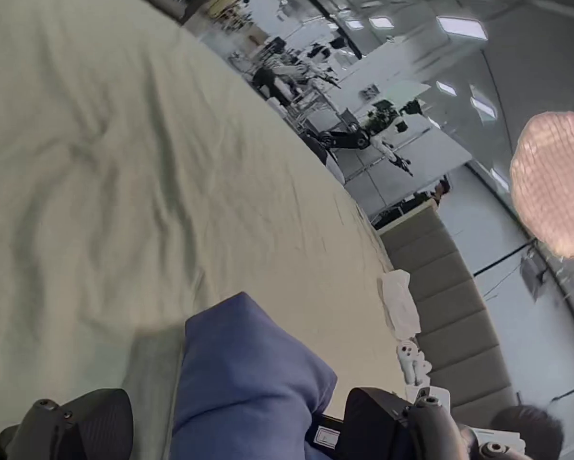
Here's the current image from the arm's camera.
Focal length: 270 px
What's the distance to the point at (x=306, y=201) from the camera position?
About 0.643 m

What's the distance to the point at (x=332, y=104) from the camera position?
About 3.778 m

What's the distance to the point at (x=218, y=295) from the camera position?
About 0.239 m

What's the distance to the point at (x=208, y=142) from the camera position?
About 0.391 m

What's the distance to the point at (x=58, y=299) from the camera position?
About 0.118 m

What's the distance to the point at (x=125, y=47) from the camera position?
About 0.354 m

